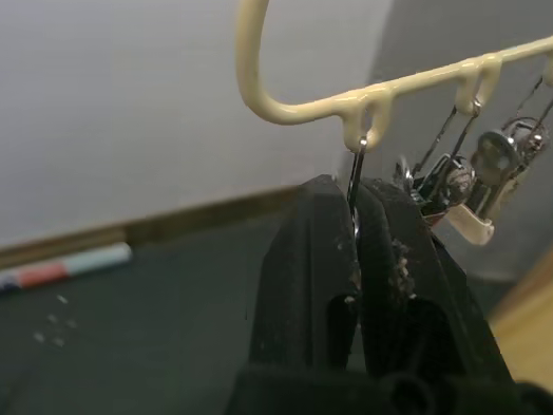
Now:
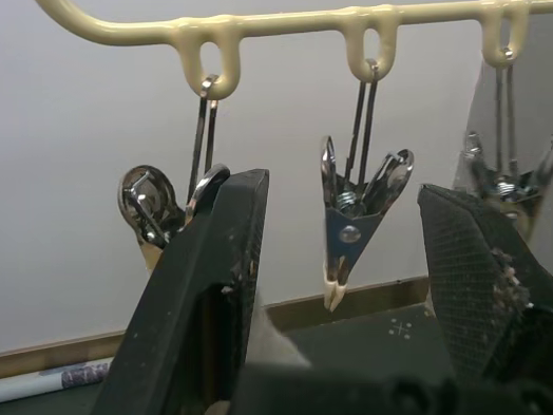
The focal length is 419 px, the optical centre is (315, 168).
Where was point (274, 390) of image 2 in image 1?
on the gripper
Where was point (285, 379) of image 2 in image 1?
on the gripper
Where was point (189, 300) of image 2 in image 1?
on the gripper
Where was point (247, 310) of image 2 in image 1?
on the gripper
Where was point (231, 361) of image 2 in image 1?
on the gripper
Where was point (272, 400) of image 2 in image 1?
on the gripper
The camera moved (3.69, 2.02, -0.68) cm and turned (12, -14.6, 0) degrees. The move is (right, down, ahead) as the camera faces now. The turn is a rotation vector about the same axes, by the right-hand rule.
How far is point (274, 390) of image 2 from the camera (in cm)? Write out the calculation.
Match in image 1: it moves with the camera, so can't triangulate
Depth by eye ≈ 4.5 cm
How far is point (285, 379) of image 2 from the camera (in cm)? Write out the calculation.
Match in image 1: it moves with the camera, so can't triangulate
Depth by eye ≈ 4.5 cm
